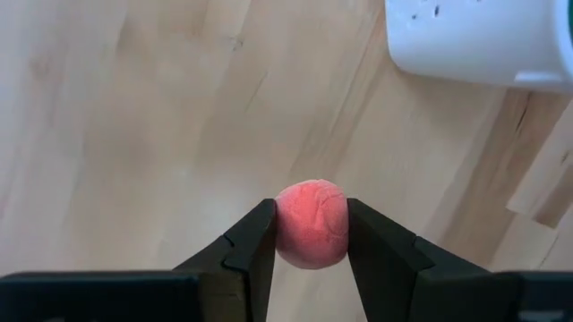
Q: If the photo were mistakenly rotated 180 degrees and then flipped top-to-bottom, which side of centre would the tub seen at x=474, y=40 be on, right or left?
A: Left
Q: Which way, left or right, is the correct direction to pan the camera to centre the tub seen at x=474, y=40?
A: Right
